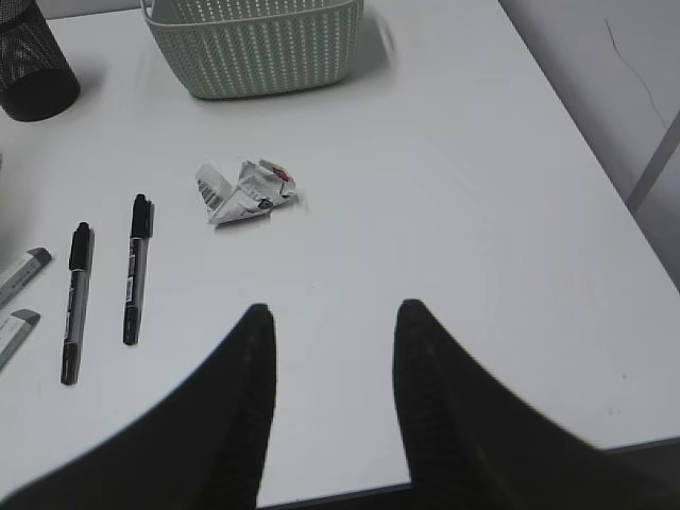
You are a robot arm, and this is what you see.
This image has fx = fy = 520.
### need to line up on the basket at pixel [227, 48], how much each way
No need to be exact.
About 9 cm left and 3 cm up.

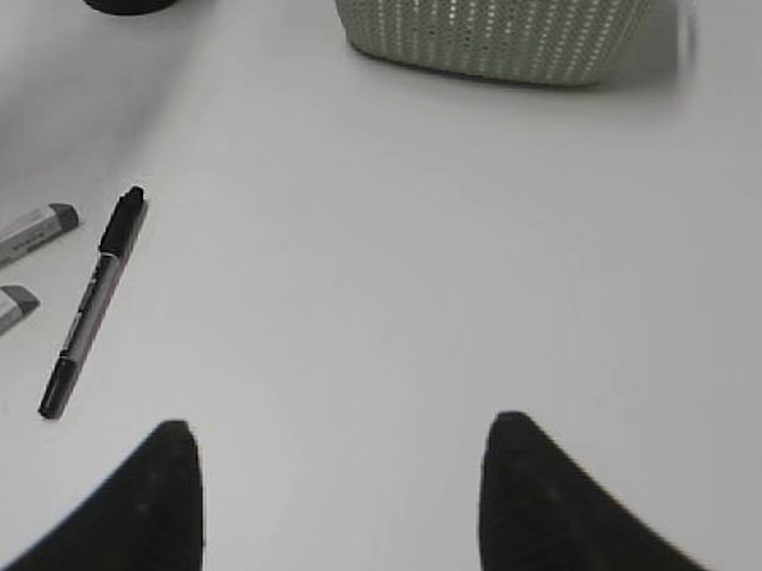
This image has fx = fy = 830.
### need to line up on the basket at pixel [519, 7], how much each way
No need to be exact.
About 10 cm right and 3 cm up.

